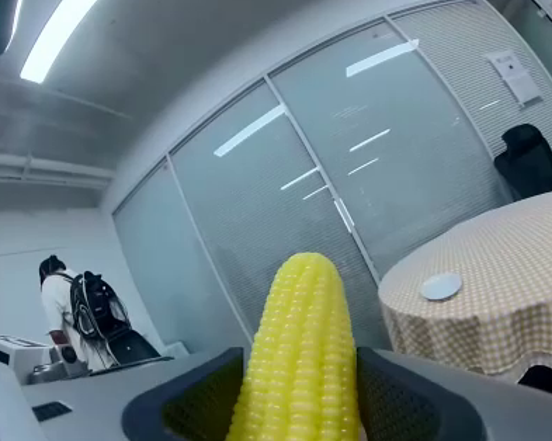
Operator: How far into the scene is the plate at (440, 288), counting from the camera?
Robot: ~0.47 metres
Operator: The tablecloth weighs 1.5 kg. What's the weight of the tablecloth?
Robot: The tablecloth weighs 1.5 kg.
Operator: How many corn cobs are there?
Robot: There is one corn cob.
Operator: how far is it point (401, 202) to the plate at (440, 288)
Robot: ~0.86 metres
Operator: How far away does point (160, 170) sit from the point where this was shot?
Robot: ~1.88 metres
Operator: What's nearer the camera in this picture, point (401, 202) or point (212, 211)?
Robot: point (401, 202)
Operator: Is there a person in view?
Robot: Yes, there's a person on the left side.
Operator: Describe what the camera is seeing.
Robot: A gripper holds a yellow corn cob in a room with frosted glass partitions, a round table with a checkered cloth and a white plate on it, and a person wearing a backpack off to the left.
